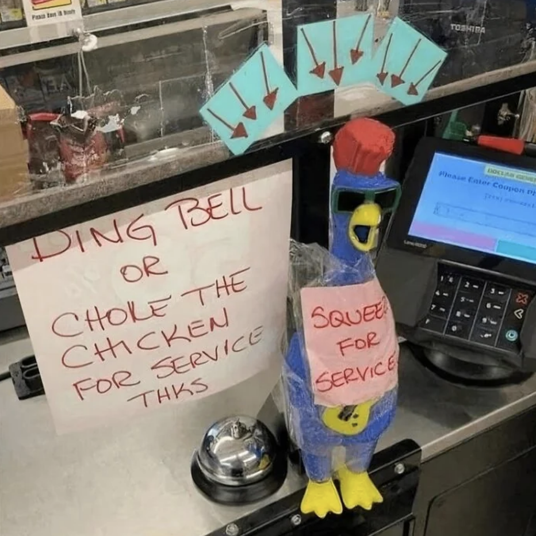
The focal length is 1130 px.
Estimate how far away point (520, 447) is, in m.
1.270
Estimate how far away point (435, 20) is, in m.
1.117
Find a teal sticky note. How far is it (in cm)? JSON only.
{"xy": [249, 100], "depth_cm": 96.1}
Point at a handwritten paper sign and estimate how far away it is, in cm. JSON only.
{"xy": [159, 299], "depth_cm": 103.3}
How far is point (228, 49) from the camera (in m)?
1.038
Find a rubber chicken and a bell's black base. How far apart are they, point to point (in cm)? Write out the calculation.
Rubber chicken: pixel (351, 248), depth: about 100.0 cm
Bell's black base: pixel (241, 491), depth: about 109.3 cm
Offset across the image: about 25.4 cm
Depth offset = 109.3 - 100.0 = 9.3 cm
Distance = sqrt(offset across the image^2 + depth offset^2) = sqrt(25.4^2 + 9.3^2) = 27.0 cm
